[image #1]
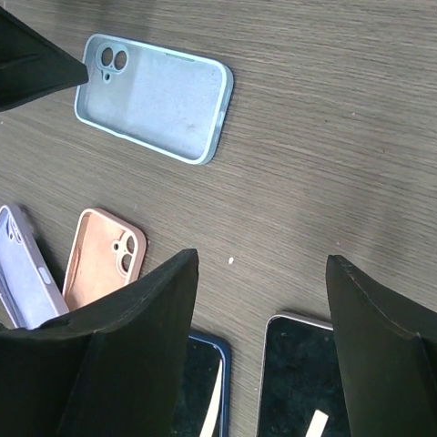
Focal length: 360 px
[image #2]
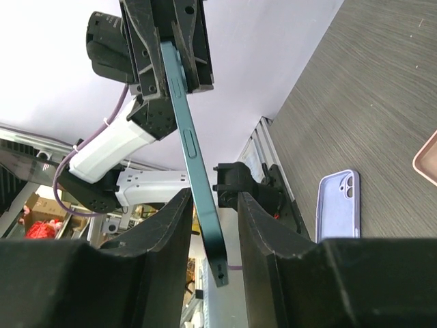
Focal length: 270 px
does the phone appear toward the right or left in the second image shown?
Right
